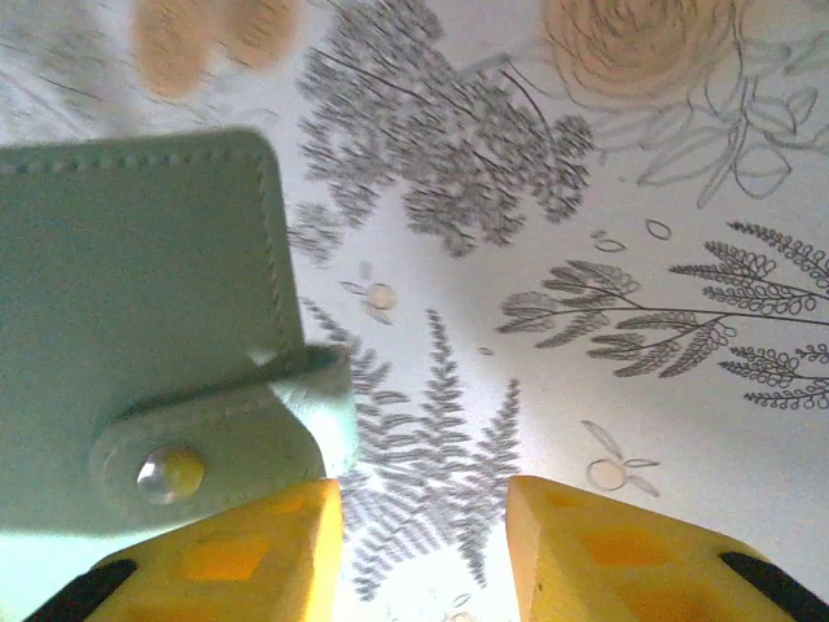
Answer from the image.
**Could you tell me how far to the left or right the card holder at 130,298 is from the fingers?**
Left: 4.7 centimetres.

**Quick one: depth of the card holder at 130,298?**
8.0 centimetres.

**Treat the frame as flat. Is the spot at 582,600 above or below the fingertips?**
Below.

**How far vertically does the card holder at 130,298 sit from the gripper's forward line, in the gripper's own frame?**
Up: 3.9 centimetres.

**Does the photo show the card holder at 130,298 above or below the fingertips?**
Above.

